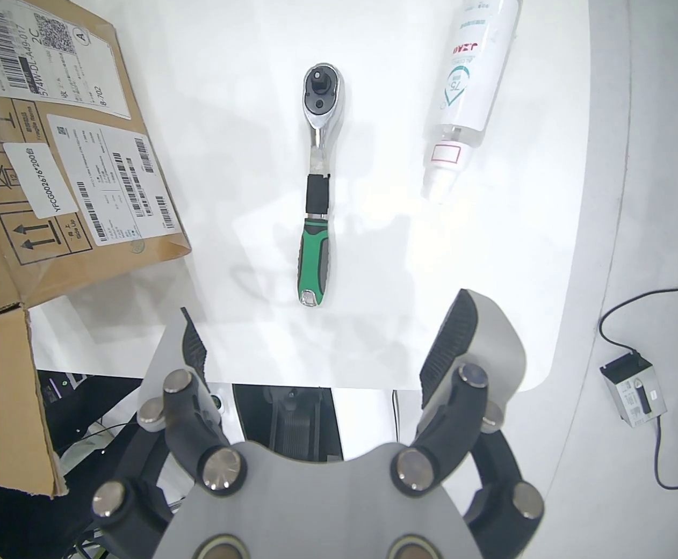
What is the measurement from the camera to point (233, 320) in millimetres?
305

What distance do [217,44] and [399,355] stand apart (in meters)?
0.347

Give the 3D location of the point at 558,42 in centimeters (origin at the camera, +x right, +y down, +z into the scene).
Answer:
(17.0, -18.2, 18.2)

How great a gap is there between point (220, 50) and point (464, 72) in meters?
0.207

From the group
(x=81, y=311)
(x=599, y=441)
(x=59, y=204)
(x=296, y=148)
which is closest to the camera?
(x=59, y=204)

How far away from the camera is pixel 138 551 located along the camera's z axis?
0.051 m

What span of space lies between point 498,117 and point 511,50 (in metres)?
0.050

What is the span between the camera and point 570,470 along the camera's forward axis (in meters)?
0.988

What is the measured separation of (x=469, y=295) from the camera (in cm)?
10.0

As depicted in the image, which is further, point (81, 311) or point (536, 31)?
point (81, 311)

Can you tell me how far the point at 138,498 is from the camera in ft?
0.196

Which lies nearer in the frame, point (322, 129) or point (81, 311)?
point (322, 129)

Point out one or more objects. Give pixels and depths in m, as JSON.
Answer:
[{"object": "ratchet wrench", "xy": [318, 174], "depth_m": 0.221}, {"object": "white bottle", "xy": [469, 89], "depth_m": 0.169}]

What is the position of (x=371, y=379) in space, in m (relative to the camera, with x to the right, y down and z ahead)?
(0.035, 0.118, 0.299)

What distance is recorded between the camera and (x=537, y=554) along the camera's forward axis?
1.140 metres

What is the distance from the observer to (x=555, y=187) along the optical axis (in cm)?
21.3

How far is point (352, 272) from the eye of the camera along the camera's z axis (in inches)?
10.37

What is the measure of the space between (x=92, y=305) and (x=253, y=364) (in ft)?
0.839
